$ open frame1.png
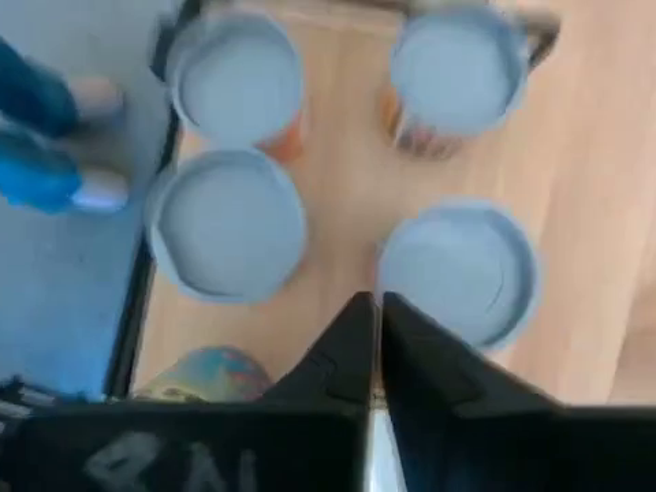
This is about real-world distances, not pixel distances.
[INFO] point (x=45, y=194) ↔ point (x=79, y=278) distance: 27.3 centimeters
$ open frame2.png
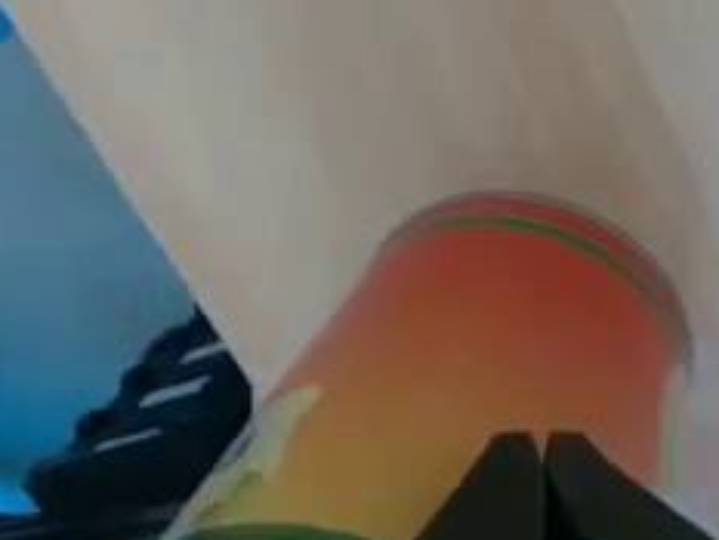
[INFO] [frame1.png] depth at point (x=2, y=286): 123.1 centimeters
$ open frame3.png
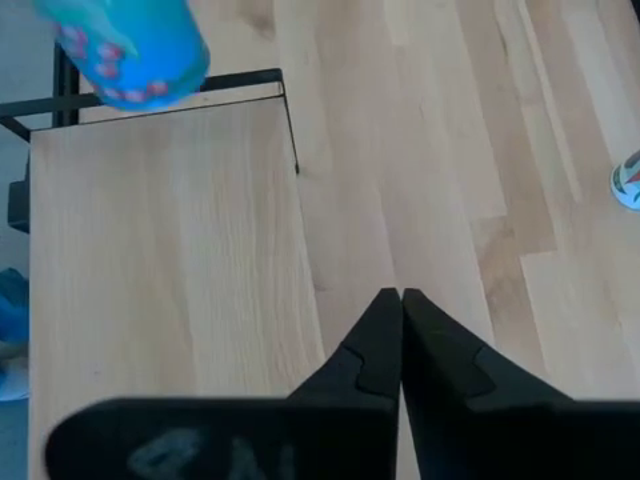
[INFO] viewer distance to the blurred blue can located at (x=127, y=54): 21.7 centimeters
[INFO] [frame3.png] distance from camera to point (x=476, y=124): 50.6 centimeters
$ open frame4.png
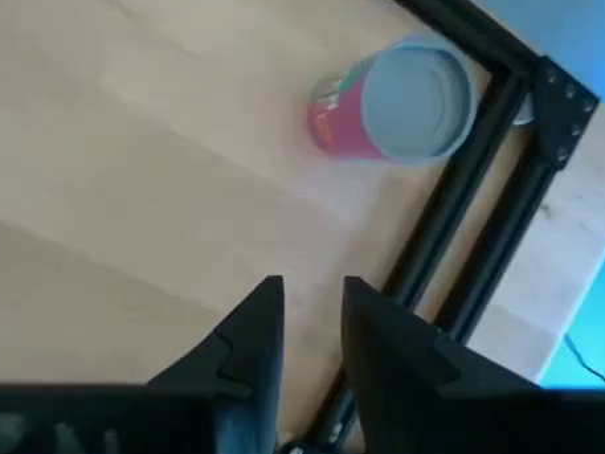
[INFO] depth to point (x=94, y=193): 25.6 centimeters
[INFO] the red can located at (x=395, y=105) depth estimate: 22.0 centimeters
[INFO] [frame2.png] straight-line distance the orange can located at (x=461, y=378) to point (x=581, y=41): 6.2 centimeters
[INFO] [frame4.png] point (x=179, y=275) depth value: 28.1 centimeters
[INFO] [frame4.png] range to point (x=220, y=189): 28.1 centimeters
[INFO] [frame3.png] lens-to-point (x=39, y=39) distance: 145.9 centimeters
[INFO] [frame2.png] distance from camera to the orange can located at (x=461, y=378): 13.8 centimeters
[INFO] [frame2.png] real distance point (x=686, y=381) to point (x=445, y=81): 7.1 centimeters
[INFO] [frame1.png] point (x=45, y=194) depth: 105.1 centimeters
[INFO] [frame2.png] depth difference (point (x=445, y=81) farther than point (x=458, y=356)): 3.3 centimeters
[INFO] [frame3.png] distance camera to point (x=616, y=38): 53.0 centimeters
